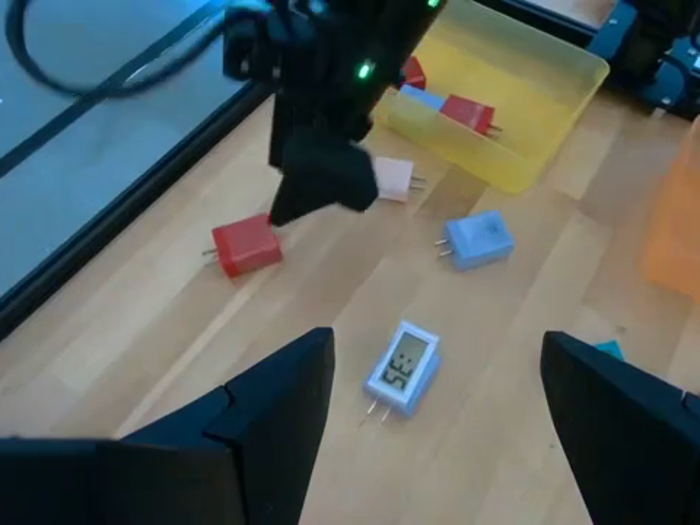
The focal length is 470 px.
Out of pixel (9, 201) and pixel (410, 468), the one further from the camera is pixel (9, 201).
Between pixel (108, 341) and pixel (441, 158), the more distant from the lens is pixel (441, 158).
Given pixel (48, 209) and pixel (656, 190), the farther one from the lens is pixel (48, 209).
The scene depth at pixel (3, 330) is 45.2 centimeters.
Pixel (410, 468) and pixel (9, 201) sit about 171.7 centimeters from each other.
